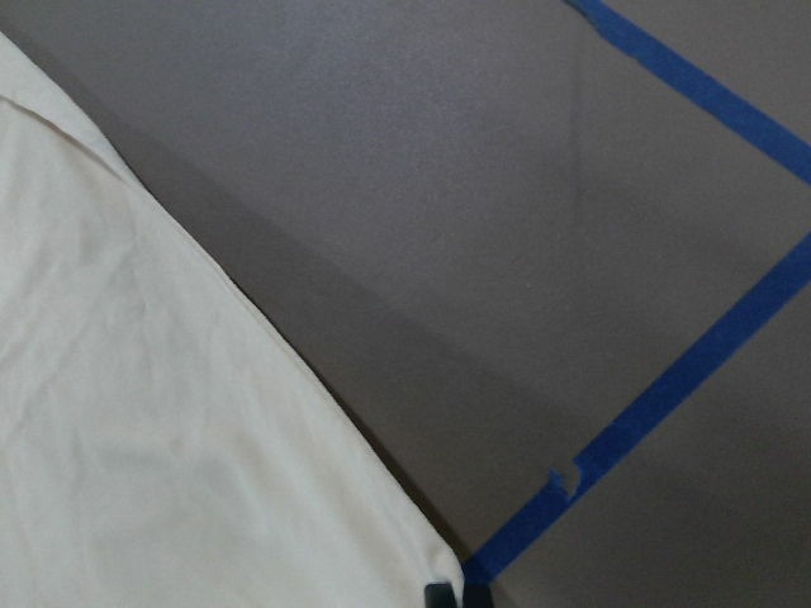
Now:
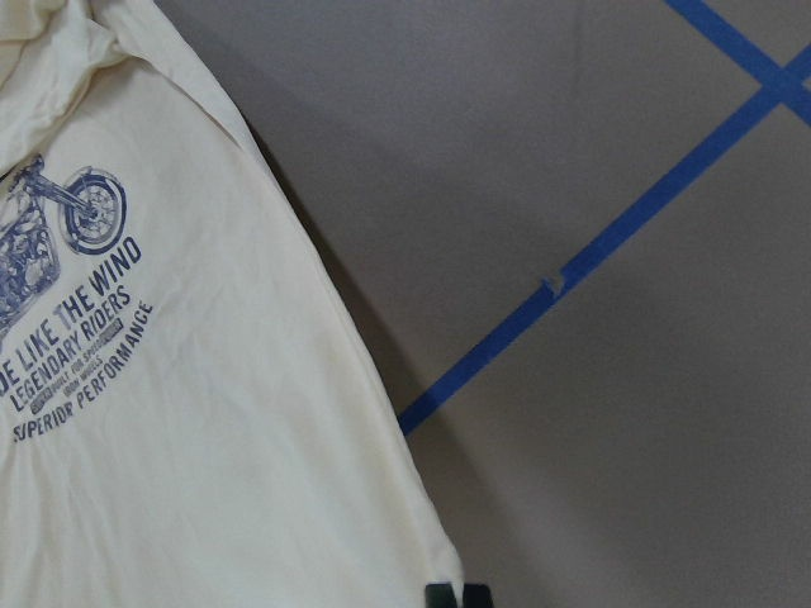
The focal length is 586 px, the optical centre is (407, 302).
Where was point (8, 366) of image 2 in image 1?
out of view
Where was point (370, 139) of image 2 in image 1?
[318, 279]
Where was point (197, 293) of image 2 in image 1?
[99, 478]
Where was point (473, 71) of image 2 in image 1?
[444, 193]
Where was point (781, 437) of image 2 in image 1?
out of view
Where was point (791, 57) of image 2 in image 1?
out of view
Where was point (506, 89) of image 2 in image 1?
[487, 215]
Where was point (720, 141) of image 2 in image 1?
[781, 283]
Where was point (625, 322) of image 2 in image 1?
[671, 538]
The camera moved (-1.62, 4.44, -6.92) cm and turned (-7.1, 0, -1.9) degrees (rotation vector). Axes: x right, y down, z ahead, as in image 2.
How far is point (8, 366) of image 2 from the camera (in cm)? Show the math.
In image 1: out of view, so can't triangulate
Estimated depth ≈ 36.6 cm
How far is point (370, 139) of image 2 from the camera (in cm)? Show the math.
In image 1: (318, 279)
Lens distortion: small
With the camera's turn undone = (318, 279) rotated by (7.1, 0, 1.9) degrees = (319, 203)
Disparity in y = 203 - 139 = 64 px
Pixels from centre = 203 - 302 = -99 px
Depth = (focal length * move down - pixels from centre * move ahead) / disparity = (586 * 4.44 - (-99) * (-6.92)) / 64 = (2601.84 - 685.08) / 64 = 1916.76 / 64 = 29.9 cm
